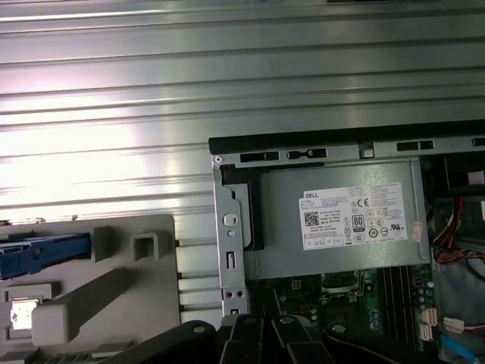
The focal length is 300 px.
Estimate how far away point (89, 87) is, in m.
0.378
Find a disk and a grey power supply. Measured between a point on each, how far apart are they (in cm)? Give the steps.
Disk: pixel (42, 255), depth ≈ 24.6 cm
Grey power supply: pixel (341, 220), depth ≈ 21.8 cm
Difference in the image plane ≈ 24.1 cm
Depth difference = 24.6 - 21.8 = 2.8 cm
Distance = √(difference in the image plane² + depth difference²) = √(24.1² + 2.8²) = 24.3 cm
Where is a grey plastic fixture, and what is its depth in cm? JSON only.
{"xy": [155, 318], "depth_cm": 36.0}
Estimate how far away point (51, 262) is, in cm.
26.2
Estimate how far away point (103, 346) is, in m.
0.347
